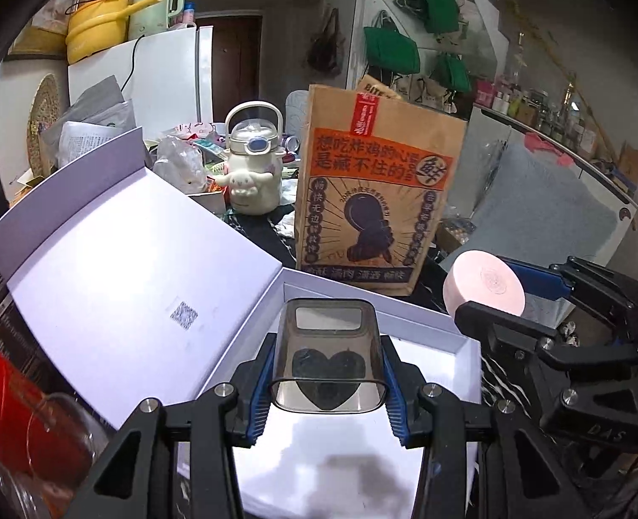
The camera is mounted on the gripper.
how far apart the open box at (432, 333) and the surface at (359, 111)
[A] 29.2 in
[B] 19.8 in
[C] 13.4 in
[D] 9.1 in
D
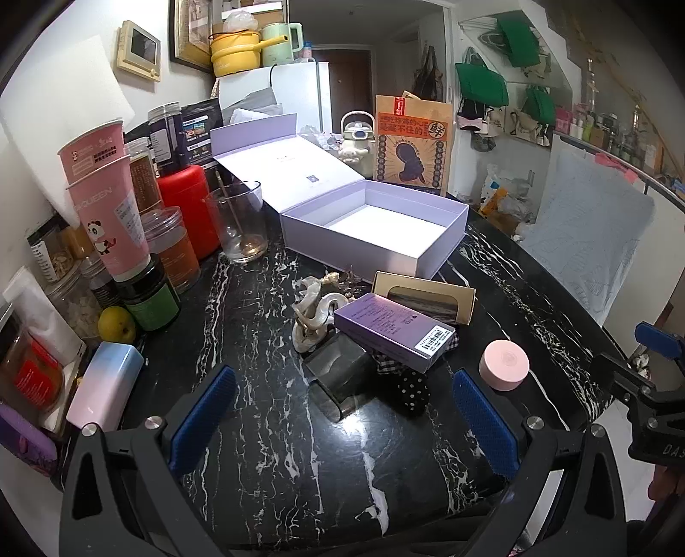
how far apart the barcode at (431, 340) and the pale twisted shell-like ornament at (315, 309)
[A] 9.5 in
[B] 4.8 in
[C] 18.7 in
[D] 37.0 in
B
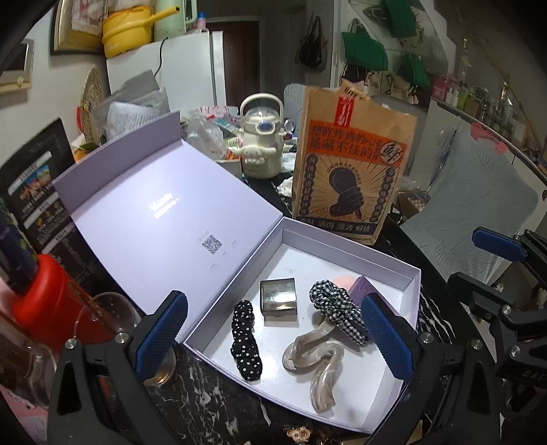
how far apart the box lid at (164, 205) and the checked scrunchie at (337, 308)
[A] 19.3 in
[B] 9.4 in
B
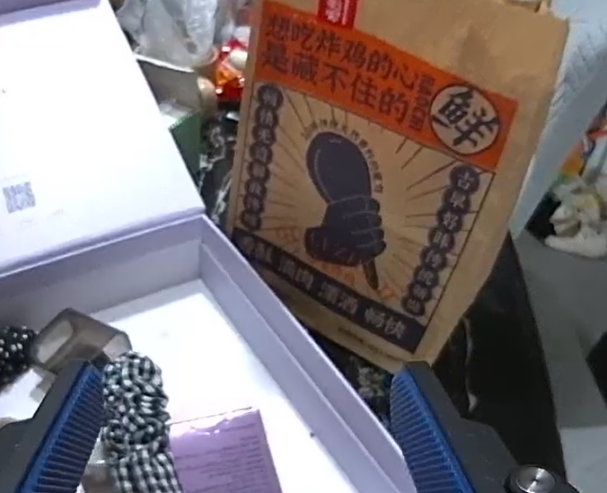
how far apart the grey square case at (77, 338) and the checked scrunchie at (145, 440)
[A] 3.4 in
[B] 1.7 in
A
